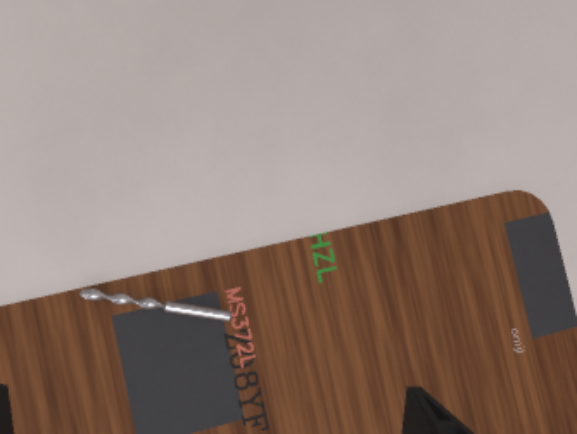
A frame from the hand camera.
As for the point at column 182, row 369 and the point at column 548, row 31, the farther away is the point at column 548, row 31.
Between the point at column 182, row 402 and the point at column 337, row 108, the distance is 12.7 cm.
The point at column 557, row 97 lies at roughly 20.7 cm from the camera.
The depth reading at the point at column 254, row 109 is 18.2 cm.
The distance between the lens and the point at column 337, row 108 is 18.9 cm.
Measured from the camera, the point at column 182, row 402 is 17.0 cm away.
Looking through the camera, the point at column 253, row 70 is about 18.3 cm away.
